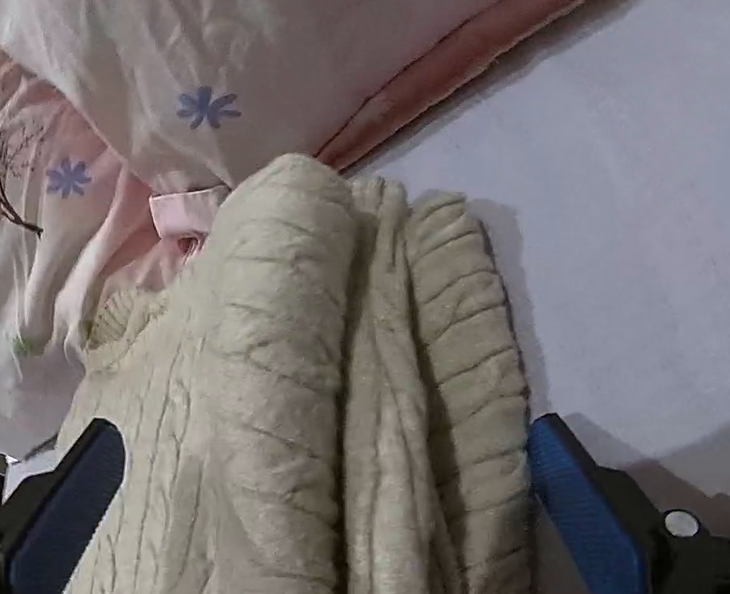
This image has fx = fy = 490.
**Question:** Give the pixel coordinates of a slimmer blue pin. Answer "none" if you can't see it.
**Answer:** none

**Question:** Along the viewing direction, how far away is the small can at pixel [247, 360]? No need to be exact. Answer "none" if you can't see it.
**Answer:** none

